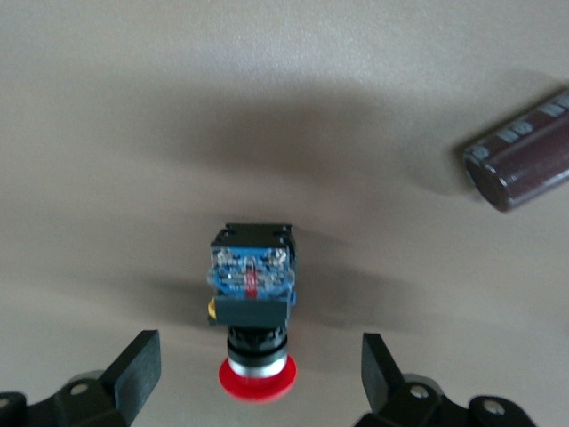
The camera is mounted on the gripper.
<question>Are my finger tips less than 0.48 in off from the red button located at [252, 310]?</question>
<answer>no</answer>
